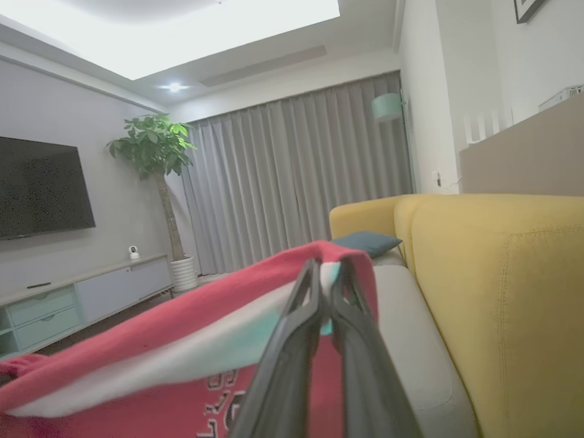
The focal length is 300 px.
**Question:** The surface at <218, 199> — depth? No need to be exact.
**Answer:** Around 4.21 m.

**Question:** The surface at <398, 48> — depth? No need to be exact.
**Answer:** Around 3.40 m.

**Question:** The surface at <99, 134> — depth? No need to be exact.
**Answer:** Around 3.22 m.

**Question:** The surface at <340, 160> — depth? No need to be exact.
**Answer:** Around 3.79 m.

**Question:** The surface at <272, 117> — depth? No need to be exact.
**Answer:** Around 3.97 m.

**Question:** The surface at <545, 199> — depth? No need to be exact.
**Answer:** Around 0.51 m.

